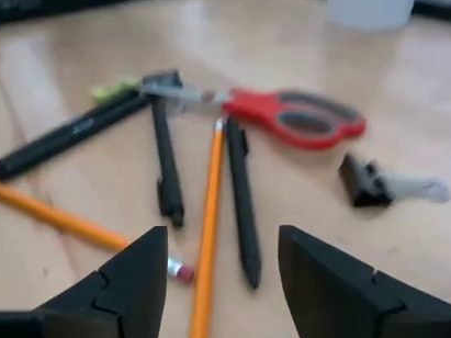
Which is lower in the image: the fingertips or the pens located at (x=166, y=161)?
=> The fingertips.
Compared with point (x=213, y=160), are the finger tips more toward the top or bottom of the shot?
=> Bottom.
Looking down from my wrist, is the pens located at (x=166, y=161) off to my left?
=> Yes.
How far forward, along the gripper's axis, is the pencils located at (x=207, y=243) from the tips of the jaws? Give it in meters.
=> 0.06 meters.
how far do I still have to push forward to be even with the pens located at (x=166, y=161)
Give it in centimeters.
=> 12 centimeters.
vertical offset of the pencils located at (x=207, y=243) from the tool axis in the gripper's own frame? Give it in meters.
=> Down 0.04 meters.
